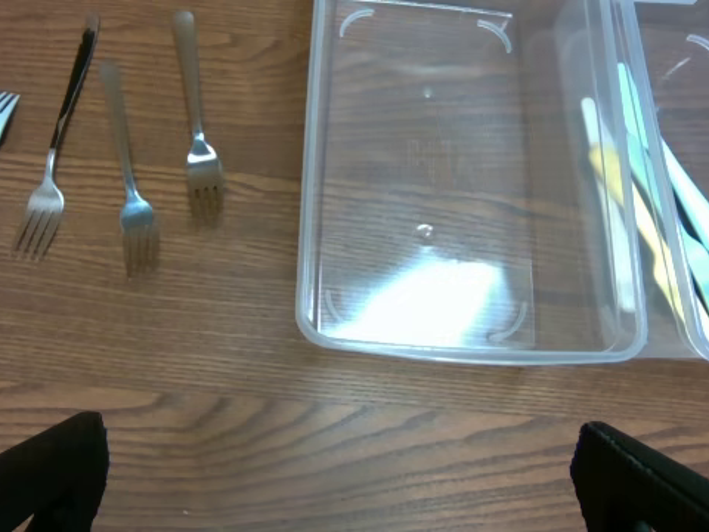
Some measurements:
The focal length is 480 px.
Prompt: the metal fork at (x=204, y=169) or the metal handle at (x=185, y=27) closer to fingers
Response: The metal fork

